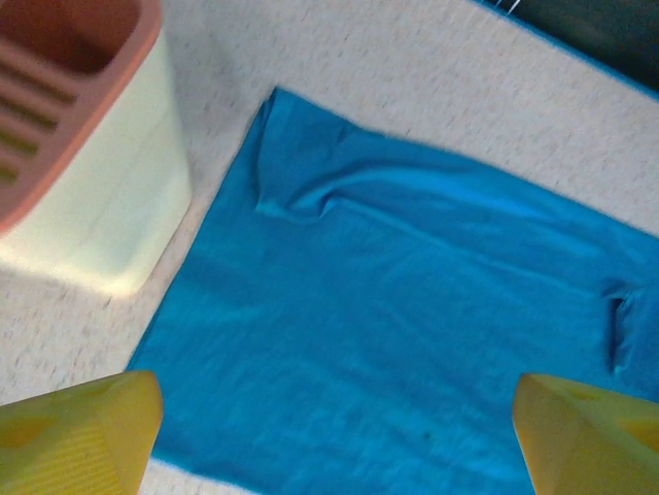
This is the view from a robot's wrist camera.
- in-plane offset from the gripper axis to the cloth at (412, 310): right: 0.07 metres, down: 0.14 metres
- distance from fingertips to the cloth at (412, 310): 0.28 metres
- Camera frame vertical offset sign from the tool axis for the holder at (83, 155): up
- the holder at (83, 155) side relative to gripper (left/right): left
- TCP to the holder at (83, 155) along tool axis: 0.08 metres
